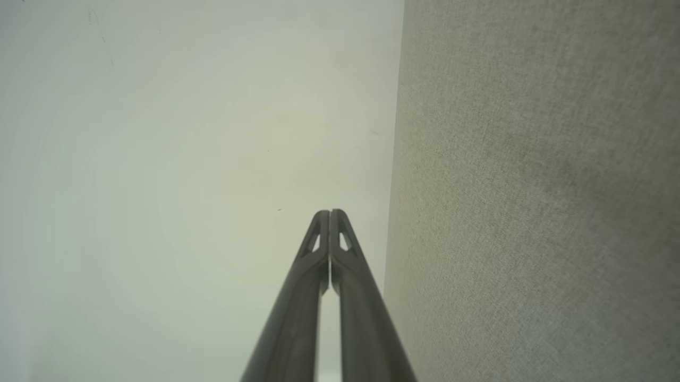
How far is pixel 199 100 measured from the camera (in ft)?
1.255
